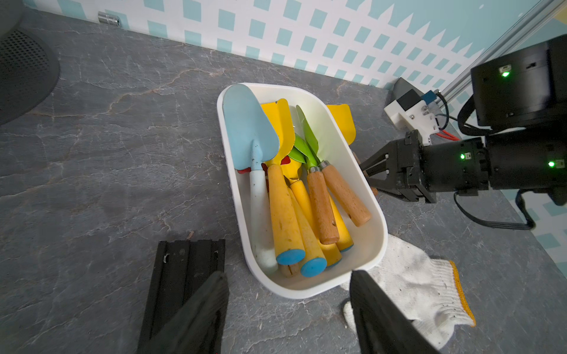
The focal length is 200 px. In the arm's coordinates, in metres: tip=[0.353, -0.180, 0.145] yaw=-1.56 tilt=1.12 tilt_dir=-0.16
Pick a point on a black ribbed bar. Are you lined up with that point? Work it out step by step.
Black ribbed bar: pixel (183, 276)
Where the gripper would land if lowered straight down: (242, 304)
Error right in the image ≈ -0.057 m
Error up in the image ≈ 0.017 m
Image right, in the arm's axes = (cos(yaw), sin(yaw)) = (cos(-1.56), sin(-1.56)) = (0.011, -1.000)
Image up, in the arm's axes = (-sin(yaw), cos(yaw)) = (1.000, 0.011)
Move = error right × image right + error up × image up = -0.057 × (0.011, -1.000) + 0.017 × (1.000, 0.011) = (0.016, 0.057) m
Target = tip + move = (0.353, -0.180) + (0.016, 0.057) = (0.369, -0.123) m
Distance to move = √(0.016² + 0.057²) = 0.059 m
Lined up (within 0.02 m)? 0.059 ≥ 0.02, so no
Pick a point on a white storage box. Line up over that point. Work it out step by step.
White storage box: pixel (241, 214)
Where the gripper would land if lowered straight down: (242, 304)
Error right in the image ≈ -0.019 m
Error up in the image ≈ 0.058 m
Image right, in the arm's axes = (cos(yaw), sin(yaw)) = (cos(-1.56), sin(-1.56)) = (0.011, -1.000)
Image up, in the arm's axes = (-sin(yaw), cos(yaw)) = (1.000, 0.011)
Move = error right × image right + error up × image up = -0.019 × (0.011, -1.000) + 0.058 × (1.000, 0.011) = (0.058, 0.020) m
Target = tip + move = (0.353, -0.180) + (0.058, 0.020) = (0.411, -0.160) m
Distance to move = √(0.058² + 0.020²) = 0.061 m
Already lined up (within 0.02 m)? 0.061 ≥ 0.02, so no
